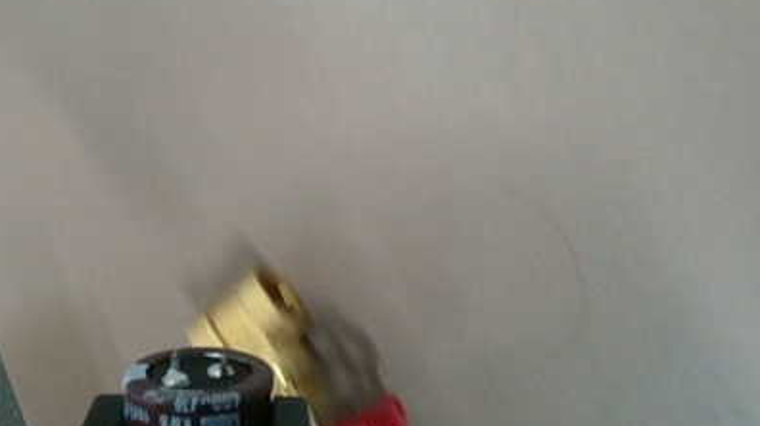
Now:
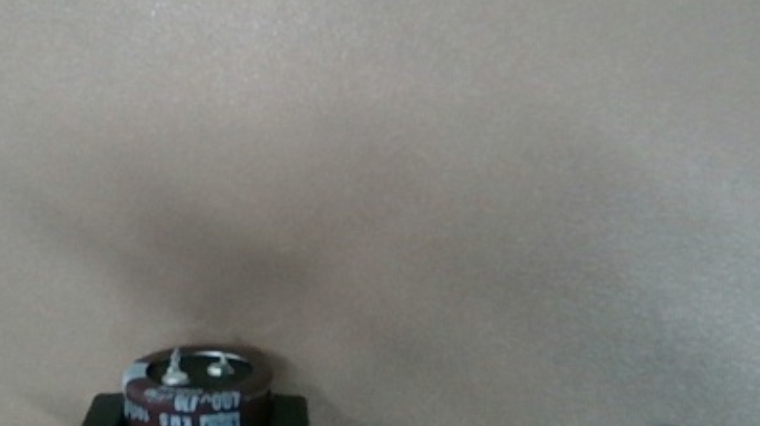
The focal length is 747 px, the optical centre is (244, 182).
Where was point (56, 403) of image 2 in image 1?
[142, 39]
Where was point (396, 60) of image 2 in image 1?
out of view
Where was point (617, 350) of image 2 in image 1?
[493, 128]
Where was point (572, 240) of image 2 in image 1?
[494, 48]
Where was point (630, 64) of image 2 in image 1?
out of view
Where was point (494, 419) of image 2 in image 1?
[401, 144]
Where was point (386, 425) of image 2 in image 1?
[335, 124]
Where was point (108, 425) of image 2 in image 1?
on the gripper
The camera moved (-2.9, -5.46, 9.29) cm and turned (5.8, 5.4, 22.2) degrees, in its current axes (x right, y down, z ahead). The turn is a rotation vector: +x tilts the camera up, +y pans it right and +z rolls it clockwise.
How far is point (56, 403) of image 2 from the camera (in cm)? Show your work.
Match in image 1: (142, 39)
Lens distortion: small
Corrected for the turn = (142, 39) rotated by (-5.8, -5.4, -22.2) degrees = (40, 175)
Parallax in y = 175 - 403 = -228 px
Pixels from centre = 175 - 182 = -7 px
Depth = (focal length * move down - pixels from centre * move ahead) / parallax = (747 * (-5.46) - (-7) * 9.29) / (-228) = (-4078.62 - (-65.03)) / (-228) = -4013.59 / (-228) = 17.6 cm
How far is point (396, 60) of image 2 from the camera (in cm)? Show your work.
Match in image 1: out of view, so can't triangulate
Estimated depth ≈ 15.6 cm
